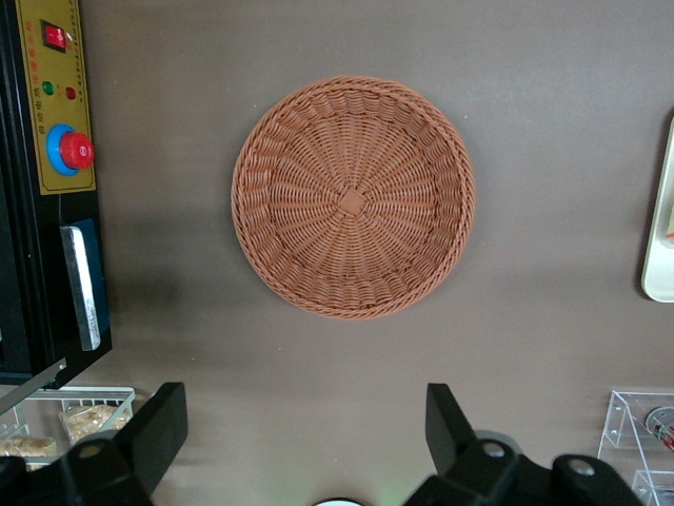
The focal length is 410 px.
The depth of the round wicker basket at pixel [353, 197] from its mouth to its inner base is 4.5cm.
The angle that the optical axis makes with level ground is 75°.
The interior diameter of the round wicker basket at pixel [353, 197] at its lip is 27.1cm.
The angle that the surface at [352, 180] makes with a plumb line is 89°.
